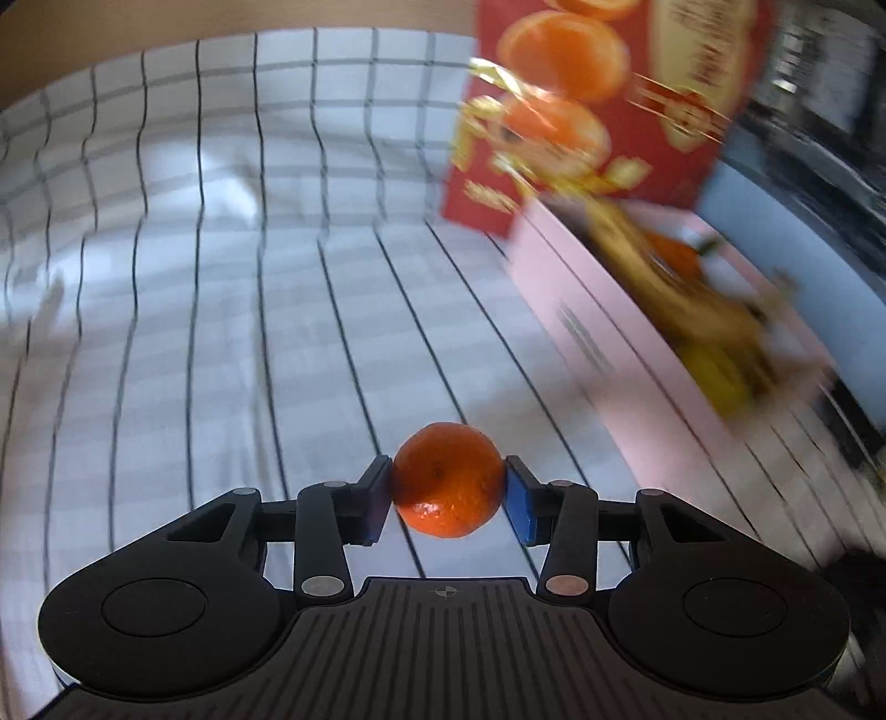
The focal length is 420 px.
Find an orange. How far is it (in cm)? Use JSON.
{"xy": [447, 478], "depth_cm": 12.3}
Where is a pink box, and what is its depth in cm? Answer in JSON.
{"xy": [665, 428], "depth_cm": 17.8}
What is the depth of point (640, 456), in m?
0.20
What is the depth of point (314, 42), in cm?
23.3
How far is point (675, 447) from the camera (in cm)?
17.2
